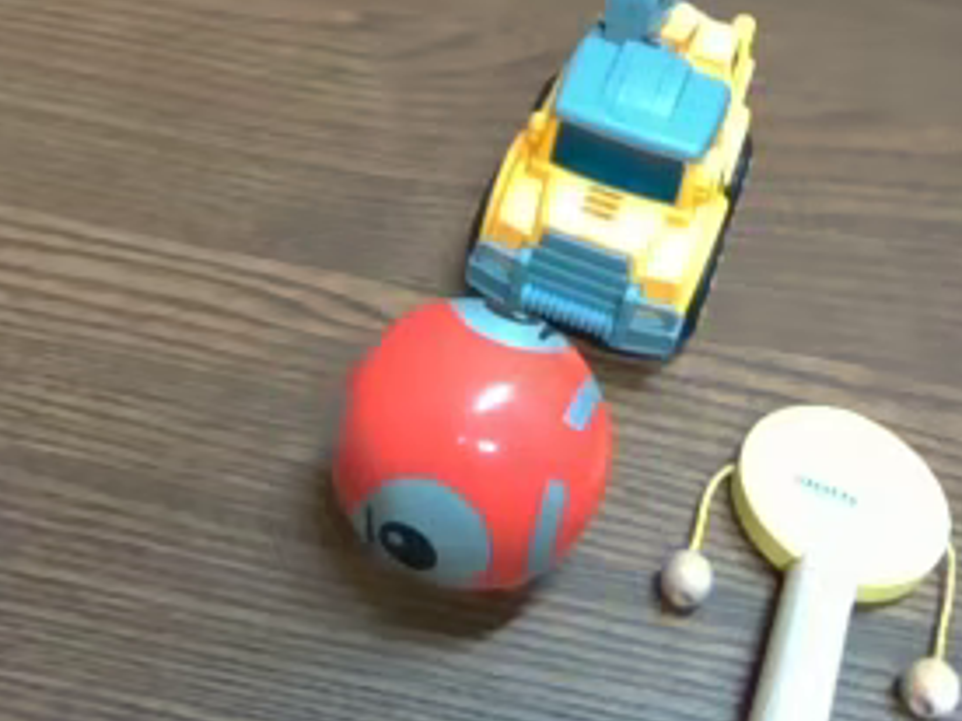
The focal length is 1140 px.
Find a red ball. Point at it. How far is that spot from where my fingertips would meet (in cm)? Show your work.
Where the fingertips would meet: pixel (488, 598), depth: about 9.5 cm
Red ball: pixel (477, 453), depth: about 21.1 cm
Ahead = object depth - fingertip depth = 21.1 - 9.5 = 11.6 cm
Right of the fingertips: about -0.3 cm
Down from the fingertips: about 1.4 cm
Straight-line distance = sqrt(ahead^2 + right^2 + down^2) = sqrt(11.6^2 + (-0.3)^2 + 1.4^2) = 11.7 cm
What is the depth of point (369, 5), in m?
0.399
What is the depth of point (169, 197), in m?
0.319
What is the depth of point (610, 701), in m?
0.233
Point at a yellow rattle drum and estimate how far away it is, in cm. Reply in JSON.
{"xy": [827, 582], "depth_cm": 24.6}
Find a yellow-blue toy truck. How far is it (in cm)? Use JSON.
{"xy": [631, 173], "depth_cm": 27.3}
